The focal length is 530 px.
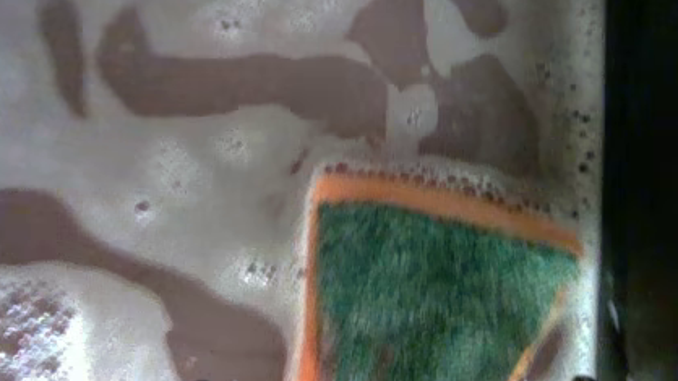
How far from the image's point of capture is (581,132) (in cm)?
10.7

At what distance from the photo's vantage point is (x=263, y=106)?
0.12 m

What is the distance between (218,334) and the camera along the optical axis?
12.4cm

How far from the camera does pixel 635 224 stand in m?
0.10

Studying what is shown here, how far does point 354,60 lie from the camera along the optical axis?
0.377 feet

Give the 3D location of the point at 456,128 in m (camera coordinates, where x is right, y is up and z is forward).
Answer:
(0.025, 0.013, 0.112)

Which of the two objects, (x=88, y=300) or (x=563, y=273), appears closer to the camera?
(x=563, y=273)

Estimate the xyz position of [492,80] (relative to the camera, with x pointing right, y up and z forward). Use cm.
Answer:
(3.3, 2.3, 11.0)

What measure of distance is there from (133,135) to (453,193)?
7.2cm

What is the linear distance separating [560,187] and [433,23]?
44 mm

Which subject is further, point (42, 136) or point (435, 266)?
point (42, 136)

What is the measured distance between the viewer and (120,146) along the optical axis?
0.12 m

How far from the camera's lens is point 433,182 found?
112mm

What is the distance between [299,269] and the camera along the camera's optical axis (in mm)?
120

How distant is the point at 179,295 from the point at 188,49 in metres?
0.06

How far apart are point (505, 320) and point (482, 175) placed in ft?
0.10

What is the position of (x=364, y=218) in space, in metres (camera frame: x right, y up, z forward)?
(0.005, -0.006, 0.107)

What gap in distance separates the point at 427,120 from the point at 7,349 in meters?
0.11

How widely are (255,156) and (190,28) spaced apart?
0.101 ft

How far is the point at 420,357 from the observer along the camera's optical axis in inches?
4.10
